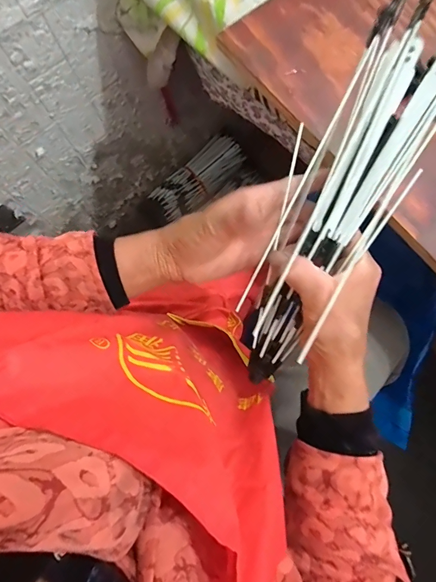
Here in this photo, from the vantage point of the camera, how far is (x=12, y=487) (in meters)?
0.13

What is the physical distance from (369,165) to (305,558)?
1.020 feet

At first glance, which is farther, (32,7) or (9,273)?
(32,7)

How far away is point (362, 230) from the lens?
28.6 cm

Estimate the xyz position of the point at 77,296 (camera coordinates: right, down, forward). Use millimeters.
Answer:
(-118, 4, 315)

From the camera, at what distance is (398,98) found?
245mm

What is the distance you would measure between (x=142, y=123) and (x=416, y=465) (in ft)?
4.33

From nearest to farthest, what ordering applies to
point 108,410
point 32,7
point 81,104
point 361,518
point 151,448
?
point 151,448
point 108,410
point 361,518
point 32,7
point 81,104

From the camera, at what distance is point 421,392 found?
3.527ft

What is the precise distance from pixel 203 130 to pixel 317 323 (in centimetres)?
84.7

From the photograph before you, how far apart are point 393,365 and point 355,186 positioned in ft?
1.03

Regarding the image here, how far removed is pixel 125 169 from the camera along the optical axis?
0.93 meters

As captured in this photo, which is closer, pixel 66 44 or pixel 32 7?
pixel 32 7

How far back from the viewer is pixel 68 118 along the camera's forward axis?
69.8 centimetres

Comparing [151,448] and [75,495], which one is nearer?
[75,495]

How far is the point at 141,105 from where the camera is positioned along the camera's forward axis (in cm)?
78.6

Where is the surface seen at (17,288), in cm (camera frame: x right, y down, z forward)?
(-16.0, -0.2, 30.2)

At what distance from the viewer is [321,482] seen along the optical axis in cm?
29.5

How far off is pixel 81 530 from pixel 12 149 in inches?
27.66

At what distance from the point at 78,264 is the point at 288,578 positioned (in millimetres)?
278

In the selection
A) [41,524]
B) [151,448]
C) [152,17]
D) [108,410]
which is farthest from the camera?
[152,17]

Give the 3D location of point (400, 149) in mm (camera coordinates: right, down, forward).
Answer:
(138, -107, 261)

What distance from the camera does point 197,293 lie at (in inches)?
21.40
